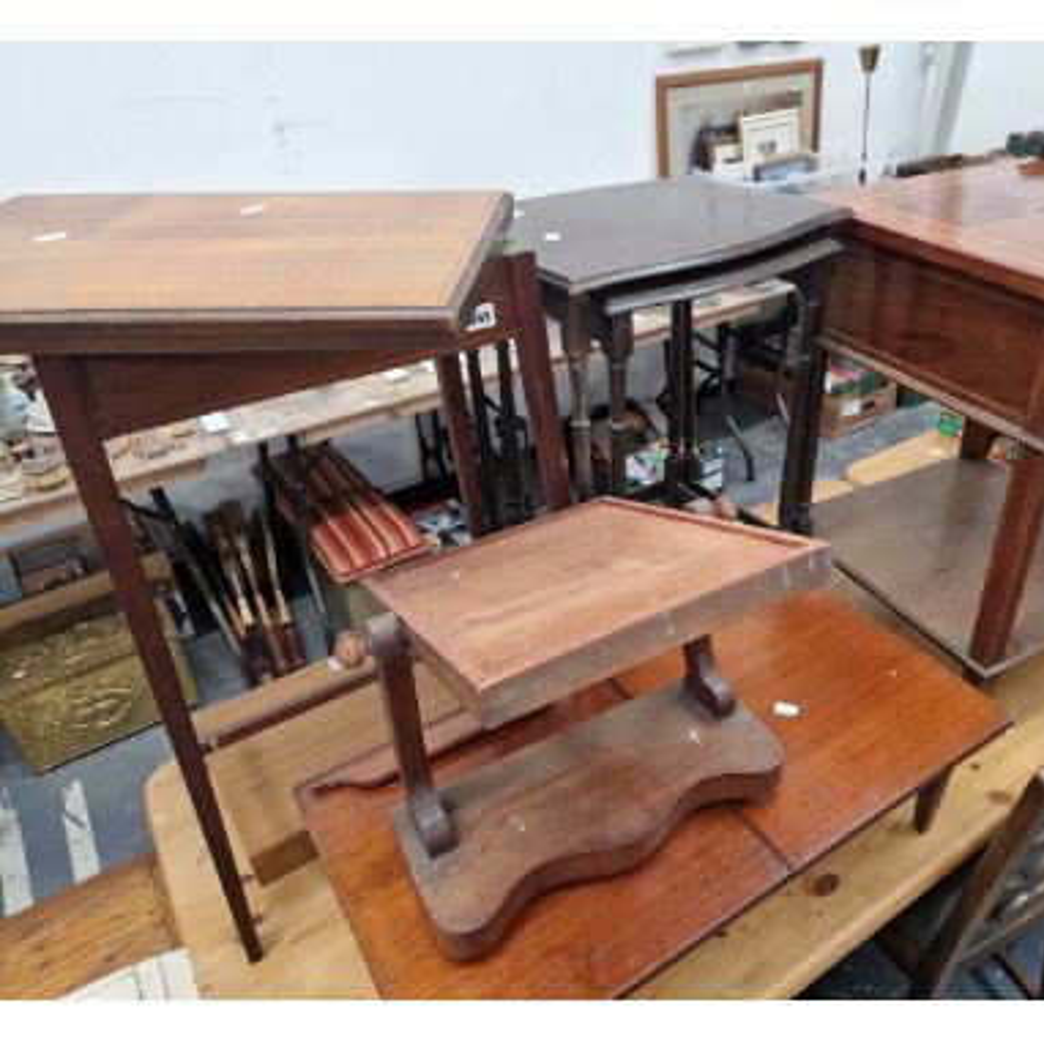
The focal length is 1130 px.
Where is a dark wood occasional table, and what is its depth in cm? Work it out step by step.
Pixel: (709, 848)
Opposite edges: (359, 941), (971, 690)
Apparent size = √((971 - 359)² + (941 - 690)²) = 661 px
Actual size ≈ 76.0 cm
Depth = focal length · actual size / apparent size = 1130 · 76.0 / 661 = 129.9 cm
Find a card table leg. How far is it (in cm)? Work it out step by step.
Pixel: (140, 619)
Opposite edges: (53, 356), (261, 957)
Apparent size = √((261 - 53)² + (957 - 356)²) = 636 px
Actual size ≈ 61.2 cm
Depth = focal length · actual size / apparent size = 1130 · 61.2 / 636 = 108.7 cm
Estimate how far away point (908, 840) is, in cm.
158.3
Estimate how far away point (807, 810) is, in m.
1.30
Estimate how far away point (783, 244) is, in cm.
141.7
